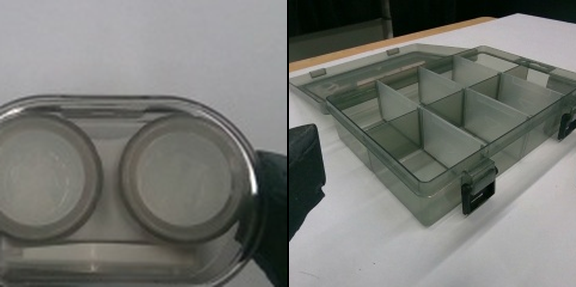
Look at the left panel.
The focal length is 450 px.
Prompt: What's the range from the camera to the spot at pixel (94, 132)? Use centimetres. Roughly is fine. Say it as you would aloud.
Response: eight centimetres

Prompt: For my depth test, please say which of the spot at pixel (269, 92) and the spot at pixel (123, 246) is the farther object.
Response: the spot at pixel (269, 92)

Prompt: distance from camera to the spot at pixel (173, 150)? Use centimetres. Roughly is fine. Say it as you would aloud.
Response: eight centimetres

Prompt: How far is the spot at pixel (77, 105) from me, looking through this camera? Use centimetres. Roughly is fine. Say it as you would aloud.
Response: nine centimetres

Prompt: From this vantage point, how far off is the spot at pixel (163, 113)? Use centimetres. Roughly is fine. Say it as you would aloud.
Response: nine centimetres

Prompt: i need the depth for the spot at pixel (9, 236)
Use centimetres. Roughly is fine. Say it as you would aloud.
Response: seven centimetres

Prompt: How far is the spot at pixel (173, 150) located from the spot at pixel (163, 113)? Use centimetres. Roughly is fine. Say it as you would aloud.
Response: one centimetre

